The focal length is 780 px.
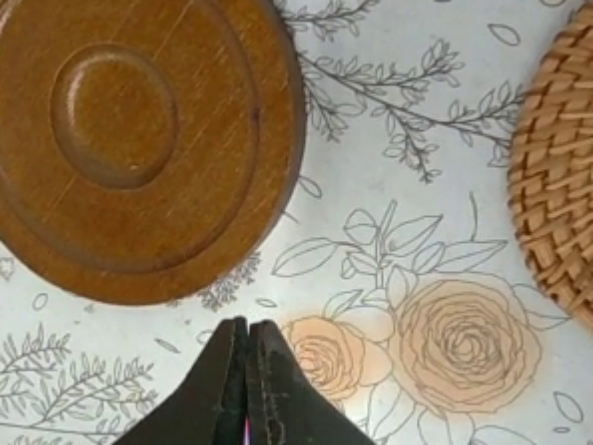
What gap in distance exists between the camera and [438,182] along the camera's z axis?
203 mm

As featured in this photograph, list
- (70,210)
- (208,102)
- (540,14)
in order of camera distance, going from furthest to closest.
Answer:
(70,210), (208,102), (540,14)

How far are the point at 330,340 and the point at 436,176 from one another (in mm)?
56

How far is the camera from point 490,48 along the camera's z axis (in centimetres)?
19.1

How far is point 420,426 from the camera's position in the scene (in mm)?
221

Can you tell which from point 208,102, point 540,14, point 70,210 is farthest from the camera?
point 70,210

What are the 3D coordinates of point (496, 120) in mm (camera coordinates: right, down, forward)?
(49, -25, 195)

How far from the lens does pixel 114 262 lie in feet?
0.744

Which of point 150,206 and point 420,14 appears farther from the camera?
point 150,206

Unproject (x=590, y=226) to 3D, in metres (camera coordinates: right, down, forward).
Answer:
(0.069, 0.001, 0.189)

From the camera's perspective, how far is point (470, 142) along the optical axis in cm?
19.8

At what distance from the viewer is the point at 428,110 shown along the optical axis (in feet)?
0.653

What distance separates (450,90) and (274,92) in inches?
1.73

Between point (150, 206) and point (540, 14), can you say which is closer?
point (540, 14)

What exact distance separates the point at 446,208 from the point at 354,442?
0.126 m

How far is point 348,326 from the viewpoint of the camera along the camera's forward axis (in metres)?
0.220

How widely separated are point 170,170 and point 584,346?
0.118 m

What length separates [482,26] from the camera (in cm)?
19.1

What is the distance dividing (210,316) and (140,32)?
84mm

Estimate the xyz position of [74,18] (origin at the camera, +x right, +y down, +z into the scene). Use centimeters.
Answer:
(-6.0, -5.5, 21.0)

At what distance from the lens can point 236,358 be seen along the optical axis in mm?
117
